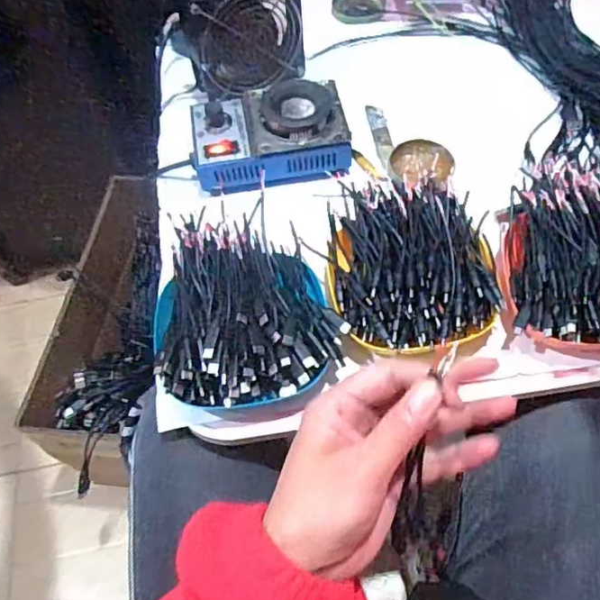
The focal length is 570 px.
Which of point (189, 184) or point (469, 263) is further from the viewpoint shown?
point (189, 184)

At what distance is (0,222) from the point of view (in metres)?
1.104

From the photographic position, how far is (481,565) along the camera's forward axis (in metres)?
0.464

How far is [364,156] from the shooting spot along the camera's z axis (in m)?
0.593

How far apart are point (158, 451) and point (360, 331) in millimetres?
190

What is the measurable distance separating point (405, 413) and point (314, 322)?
176 mm

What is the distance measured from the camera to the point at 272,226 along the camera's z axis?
509mm

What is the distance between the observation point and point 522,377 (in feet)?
1.482

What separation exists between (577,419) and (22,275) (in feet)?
3.426

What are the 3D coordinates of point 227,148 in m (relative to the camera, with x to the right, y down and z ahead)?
(-0.066, -0.141, 0.555)

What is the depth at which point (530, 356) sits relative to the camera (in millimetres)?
458

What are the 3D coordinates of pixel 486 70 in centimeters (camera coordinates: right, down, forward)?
(21.5, -25.8, 65.5)

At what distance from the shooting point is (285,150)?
552mm

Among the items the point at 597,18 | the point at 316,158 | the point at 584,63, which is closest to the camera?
the point at 316,158

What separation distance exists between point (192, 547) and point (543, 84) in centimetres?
59.0

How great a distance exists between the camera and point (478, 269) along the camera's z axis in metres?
0.459

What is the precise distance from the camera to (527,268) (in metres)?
0.465

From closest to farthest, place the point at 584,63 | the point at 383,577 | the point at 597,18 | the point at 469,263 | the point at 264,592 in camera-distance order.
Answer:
the point at 264,592 → the point at 469,263 → the point at 584,63 → the point at 597,18 → the point at 383,577

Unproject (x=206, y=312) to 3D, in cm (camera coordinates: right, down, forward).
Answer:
(-6.9, 1.1, 43.8)

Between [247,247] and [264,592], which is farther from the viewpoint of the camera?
[247,247]

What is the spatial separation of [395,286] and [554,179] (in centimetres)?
17.9

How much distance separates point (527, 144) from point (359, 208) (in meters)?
0.211

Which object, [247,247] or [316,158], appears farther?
[316,158]
